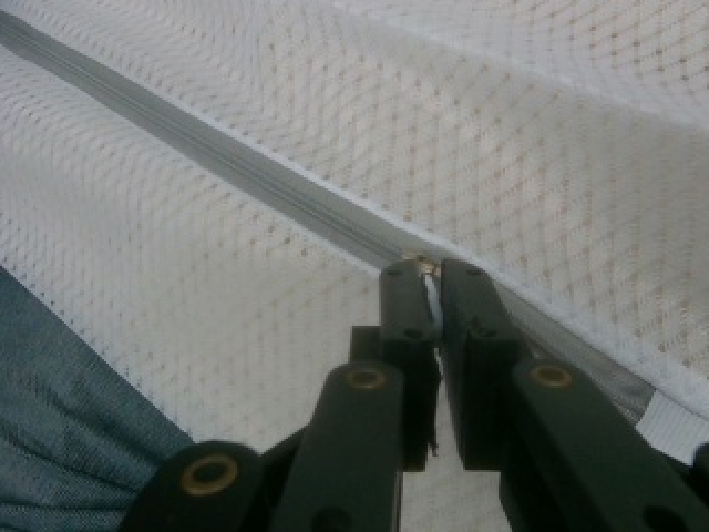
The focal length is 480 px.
**Question:** Give me the range from the camera to the zipper @ [191, 138]. Give it in inches. Number only.
**Answer:** 8.0

**Question:** What's the distance from my viewpoint to point [227, 408] (inches)? Number only.
**Answer:** 7.1

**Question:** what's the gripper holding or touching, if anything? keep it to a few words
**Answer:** looks like the zipper's pull tab

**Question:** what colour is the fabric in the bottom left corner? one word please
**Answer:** blue

**Question:** How far would I have to move to get from the zipper @ [191, 138] to point [227, 408] in a straight line (inches)? Number only.
**Answer:** 4.3

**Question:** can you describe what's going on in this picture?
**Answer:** a dark two-fingered gripper reaches in from the bottom over a whitish mesh fabric with a grey zipper running diagonally across it. its fingertips are closed together at the zipper. some blue, denim-like fabric shows in the bottom left corner.

